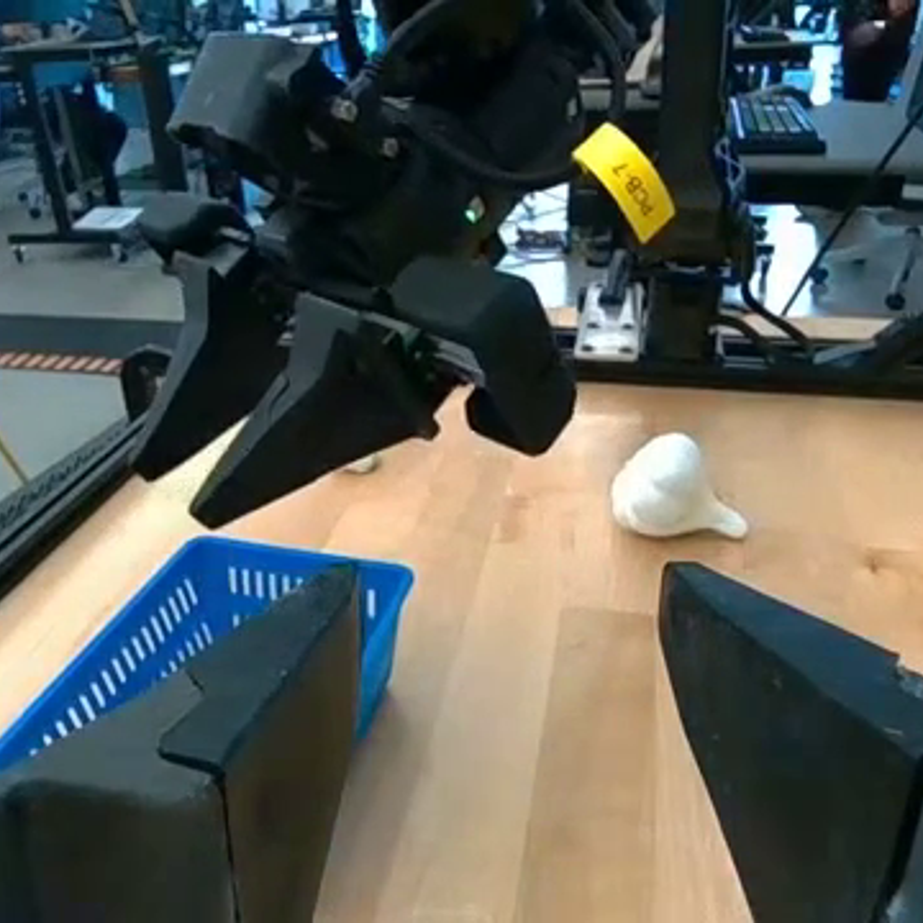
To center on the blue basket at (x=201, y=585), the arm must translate left.
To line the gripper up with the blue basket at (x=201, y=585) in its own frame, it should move 12 cm left and 13 cm down.
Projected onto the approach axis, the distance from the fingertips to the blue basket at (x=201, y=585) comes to 25 cm.
